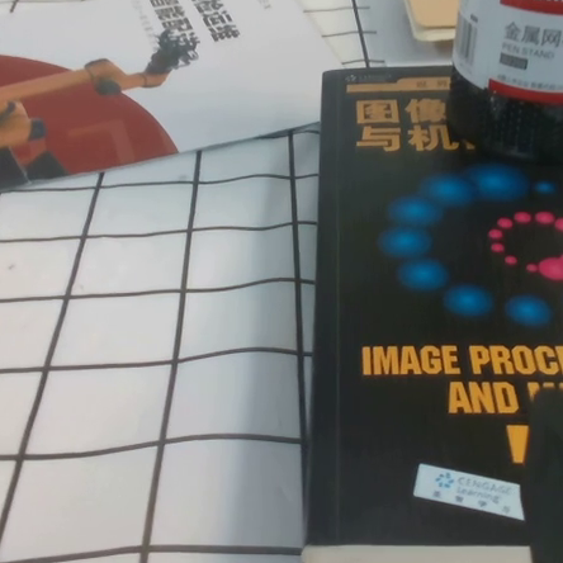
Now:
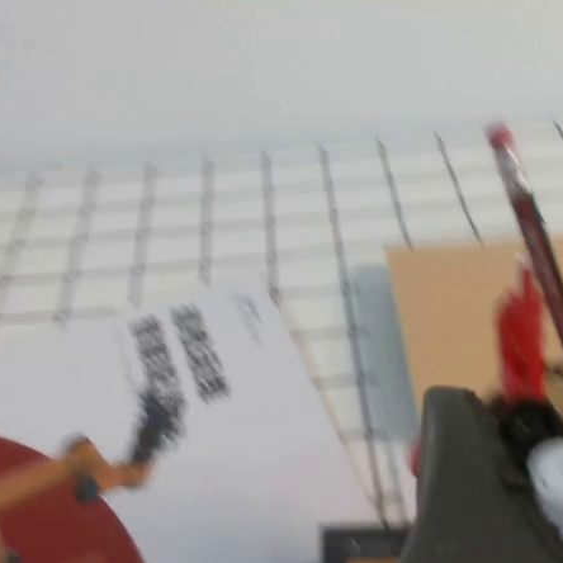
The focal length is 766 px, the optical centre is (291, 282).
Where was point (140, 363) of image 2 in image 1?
[160, 20]
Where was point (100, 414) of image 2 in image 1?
[121, 48]
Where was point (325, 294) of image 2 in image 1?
out of view
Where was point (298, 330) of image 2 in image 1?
[307, 5]
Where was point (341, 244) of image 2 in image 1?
out of view
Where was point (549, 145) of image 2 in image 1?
out of view
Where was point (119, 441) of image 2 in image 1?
[138, 63]
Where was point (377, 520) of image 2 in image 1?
hidden
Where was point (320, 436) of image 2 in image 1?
[324, 60]
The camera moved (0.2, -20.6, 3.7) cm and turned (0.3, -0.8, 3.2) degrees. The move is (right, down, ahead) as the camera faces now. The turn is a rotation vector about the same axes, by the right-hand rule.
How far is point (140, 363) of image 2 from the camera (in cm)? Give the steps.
Match in image 1: (160, 20)
Lens distortion: small
Corrected for the turn = (160, 20) rotated by (-0.3, 0.8, -3.2) degrees = (157, 32)
Parallax in y = 32 - 363 = -331 px
Pixels from centre = 32 - 282 = -250 px
Depth = (focal length * move down - pixels from centre * move ahead) / parallax = (766 * (-20.6) - (-250) * 3.7) / (-331) = (-15779.6 - (-925)) / (-331) = -14854.6 / (-331) = 44.9 cm
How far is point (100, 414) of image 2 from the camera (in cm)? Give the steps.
Match in image 1: (121, 48)
Lens distortion: small
Corrected for the turn = (121, 48) rotated by (-0.3, 0.8, -3.2) degrees = (120, 63)
Parallax in y = 63 - 414 = -351 px
Pixels from centre = 63 - 282 = -219 px
Depth = (focal length * move down - pixels from centre * move ahead) / parallax = (766 * (-20.6) - (-219) * 3.7) / (-351) = (-15779.6 - (-810.3)) / (-351) = -14969.3 / (-351) = 42.6 cm
